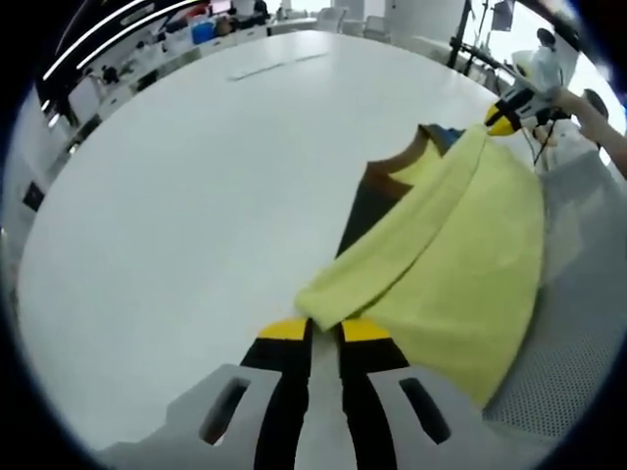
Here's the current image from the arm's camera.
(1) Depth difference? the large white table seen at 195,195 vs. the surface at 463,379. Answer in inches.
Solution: Roughly 3.1 inches.
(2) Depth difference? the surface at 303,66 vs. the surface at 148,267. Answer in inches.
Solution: Roughly 8.6 inches.
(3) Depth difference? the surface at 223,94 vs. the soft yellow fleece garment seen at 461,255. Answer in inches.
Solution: Roughly 5.9 inches.
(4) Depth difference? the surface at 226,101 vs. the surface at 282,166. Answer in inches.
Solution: Roughly 3.3 inches.
